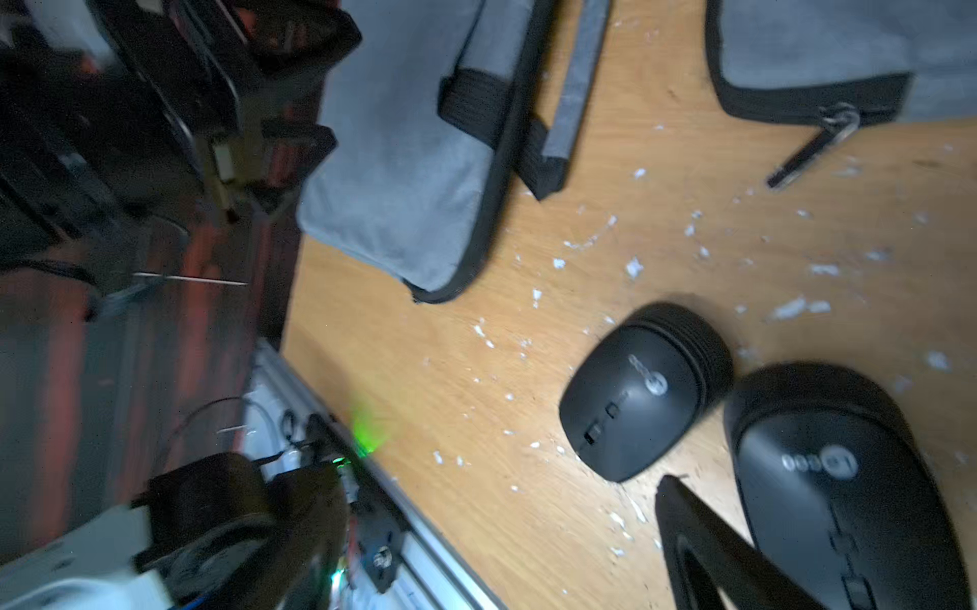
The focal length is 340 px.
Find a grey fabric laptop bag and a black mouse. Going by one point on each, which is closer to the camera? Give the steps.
Grey fabric laptop bag: pixel (429, 96), depth ≈ 26.6 cm
Black mouse: pixel (653, 375), depth ≈ 15.9 cm
Comparison: 15.9 < 26.6
Answer: black mouse
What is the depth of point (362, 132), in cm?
32.9
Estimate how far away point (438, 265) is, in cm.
25.7
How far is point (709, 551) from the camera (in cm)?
7.1
